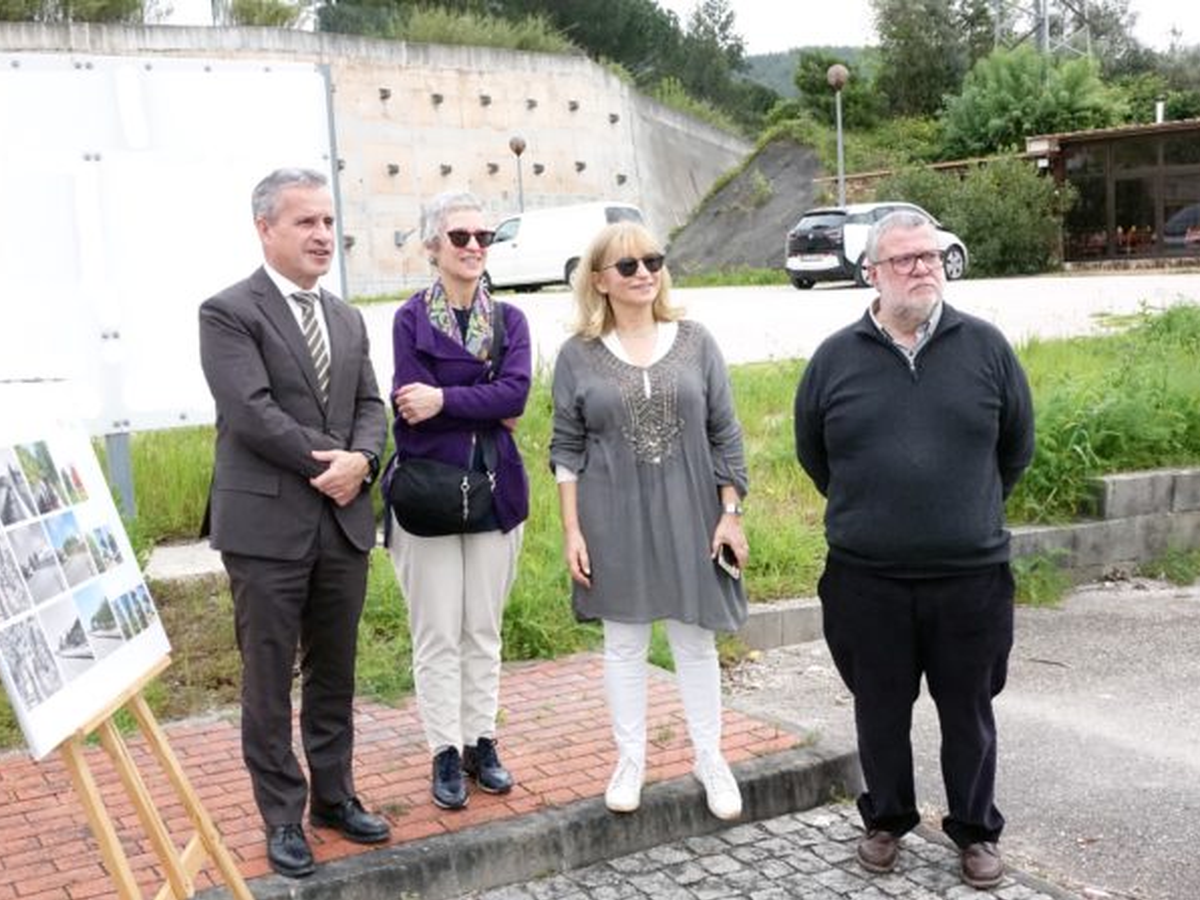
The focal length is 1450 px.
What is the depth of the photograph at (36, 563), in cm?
246.5
